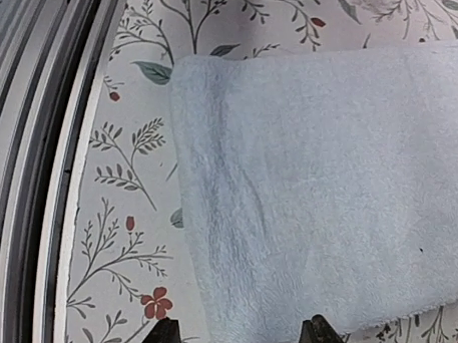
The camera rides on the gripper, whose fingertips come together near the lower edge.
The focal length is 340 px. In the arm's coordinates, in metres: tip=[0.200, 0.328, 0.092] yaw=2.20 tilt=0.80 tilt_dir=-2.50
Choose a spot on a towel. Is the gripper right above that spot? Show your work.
Towel: pixel (367, 187)
Where the gripper would land: (242, 310)
Gap right in the picture ~ 0.074 m
Gap up in the picture ~ 0.064 m
Picture right, in the arm's axes = (cos(yaw), sin(yaw)) = (cos(2.20), sin(2.20)) = (-0.589, 0.808)
Picture up, in the arm's axes = (-sin(yaw), cos(yaw)) = (-0.808, -0.589)
Move = gap right * picture right + gap up * picture up = 0.074 * (-0.589, 0.808) + 0.064 * (-0.808, -0.589) = (-0.095, 0.022) m
Target = tip + move = (0.200, 0.328) + (-0.095, 0.022) = (0.105, 0.350) m
Distance to move = sqrt((-0.095)**2 + 0.022**2) = 0.098 m
Lined up (within 0.02 m)? 0.098 >= 0.02, so no
